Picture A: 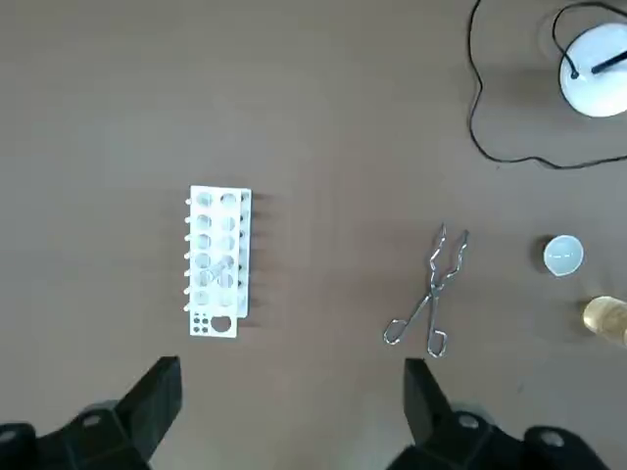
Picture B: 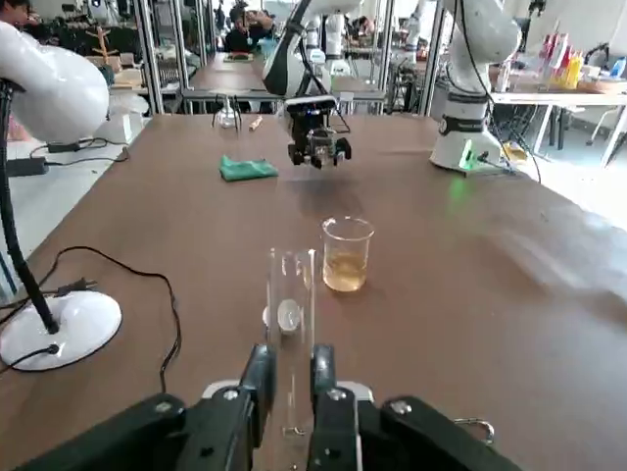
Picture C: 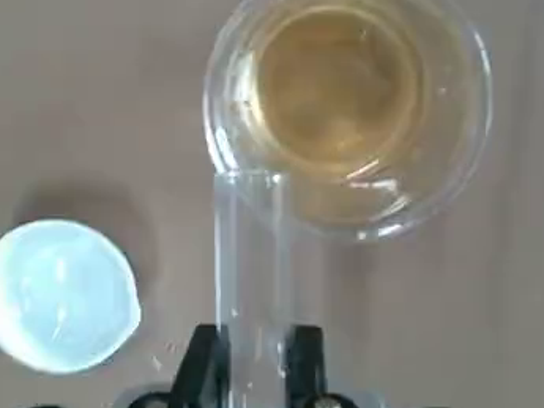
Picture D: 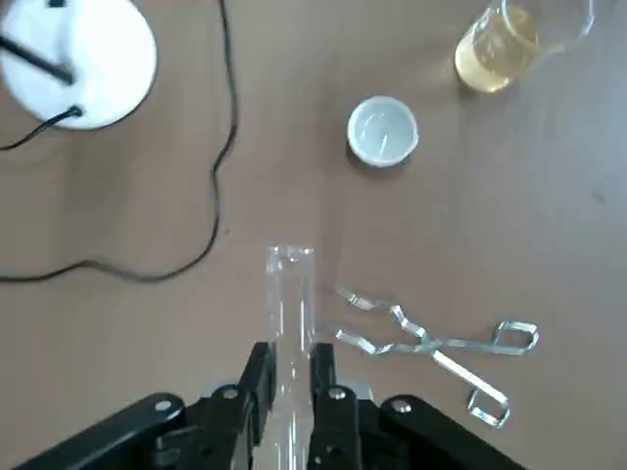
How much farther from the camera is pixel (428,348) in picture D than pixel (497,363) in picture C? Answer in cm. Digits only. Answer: 10.7
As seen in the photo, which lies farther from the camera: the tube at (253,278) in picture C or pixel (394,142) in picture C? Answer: pixel (394,142) in picture C
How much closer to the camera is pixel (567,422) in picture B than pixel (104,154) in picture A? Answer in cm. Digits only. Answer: 21.0
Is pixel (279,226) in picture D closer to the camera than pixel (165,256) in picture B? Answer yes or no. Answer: Yes.
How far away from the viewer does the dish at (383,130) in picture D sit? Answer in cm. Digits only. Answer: 37.0
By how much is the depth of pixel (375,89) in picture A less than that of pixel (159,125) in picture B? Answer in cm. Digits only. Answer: 81.3
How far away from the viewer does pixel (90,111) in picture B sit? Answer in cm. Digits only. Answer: 44.3
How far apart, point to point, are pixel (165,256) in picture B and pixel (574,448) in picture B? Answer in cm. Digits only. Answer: 63.0
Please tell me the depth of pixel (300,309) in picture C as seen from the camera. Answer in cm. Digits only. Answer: 28.4
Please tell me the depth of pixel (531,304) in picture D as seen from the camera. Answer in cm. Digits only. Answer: 40.4
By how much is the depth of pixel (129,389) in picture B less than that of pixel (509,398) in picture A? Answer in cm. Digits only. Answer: 25.3
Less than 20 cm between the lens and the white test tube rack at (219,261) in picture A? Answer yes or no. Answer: No.
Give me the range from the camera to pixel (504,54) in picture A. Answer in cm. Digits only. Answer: 60.3
